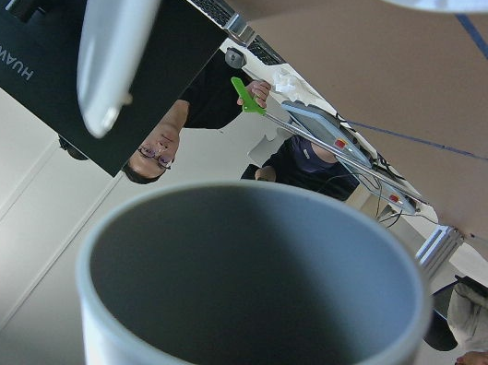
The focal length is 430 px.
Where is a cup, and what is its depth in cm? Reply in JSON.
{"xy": [239, 272], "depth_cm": 15.2}
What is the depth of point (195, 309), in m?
0.15
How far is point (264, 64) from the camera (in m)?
1.24
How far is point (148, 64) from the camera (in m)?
0.73
